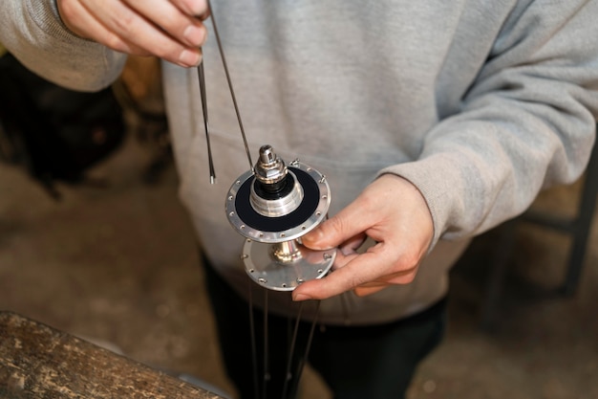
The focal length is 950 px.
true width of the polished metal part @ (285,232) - 8 cm
